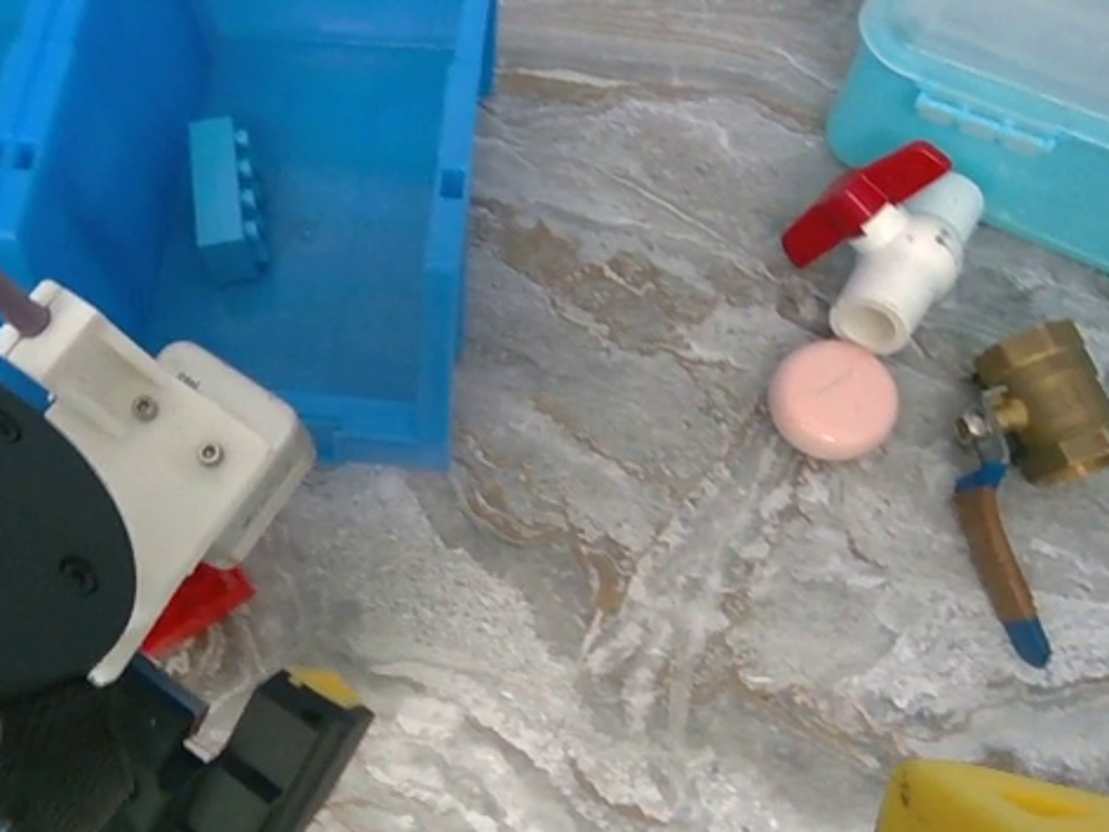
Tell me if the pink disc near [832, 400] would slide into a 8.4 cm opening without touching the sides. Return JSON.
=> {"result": true}
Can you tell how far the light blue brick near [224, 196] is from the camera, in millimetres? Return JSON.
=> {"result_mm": 383}
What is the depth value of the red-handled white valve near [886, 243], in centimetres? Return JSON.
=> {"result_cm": 36.2}
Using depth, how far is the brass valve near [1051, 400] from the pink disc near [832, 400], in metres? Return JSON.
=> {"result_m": 0.077}
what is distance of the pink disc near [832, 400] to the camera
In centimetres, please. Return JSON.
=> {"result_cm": 35.7}
